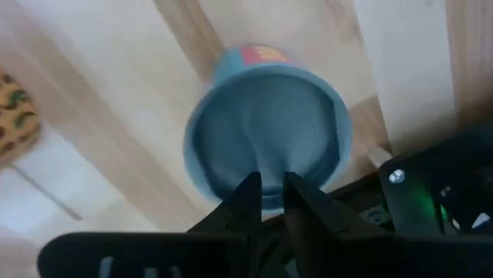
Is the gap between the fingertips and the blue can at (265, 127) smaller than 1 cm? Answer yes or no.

No.

